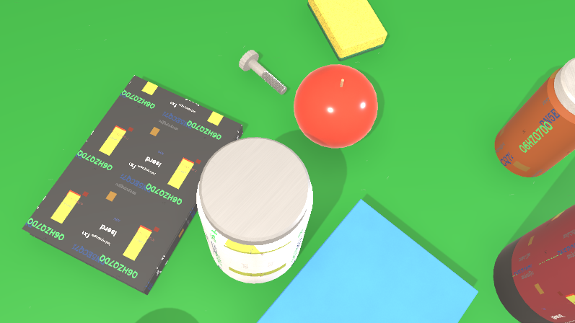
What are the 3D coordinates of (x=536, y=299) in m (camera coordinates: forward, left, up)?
(0.442, -0.208, -0.115)

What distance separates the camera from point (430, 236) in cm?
52.0

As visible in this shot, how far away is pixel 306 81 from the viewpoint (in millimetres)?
511

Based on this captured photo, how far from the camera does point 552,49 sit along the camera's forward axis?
0.621 metres

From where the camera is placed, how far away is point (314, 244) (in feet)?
1.677

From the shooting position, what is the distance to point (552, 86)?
454 millimetres

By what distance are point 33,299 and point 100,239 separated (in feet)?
0.255

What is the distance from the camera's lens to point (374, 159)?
0.551 meters

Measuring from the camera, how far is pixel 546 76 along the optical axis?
60.5cm

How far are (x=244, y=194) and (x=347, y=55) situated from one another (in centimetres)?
27.3

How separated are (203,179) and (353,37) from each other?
0.923ft

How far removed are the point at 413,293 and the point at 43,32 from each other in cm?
47.7

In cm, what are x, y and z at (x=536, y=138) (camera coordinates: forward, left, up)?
(48.6, -22.9, 2.2)

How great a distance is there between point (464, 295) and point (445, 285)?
18 mm

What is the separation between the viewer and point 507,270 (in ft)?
1.569

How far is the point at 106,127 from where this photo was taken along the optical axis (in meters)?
0.528

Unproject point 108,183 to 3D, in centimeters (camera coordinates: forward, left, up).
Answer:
(50.5, 16.9, -2.1)

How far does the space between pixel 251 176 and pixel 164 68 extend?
0.250 m
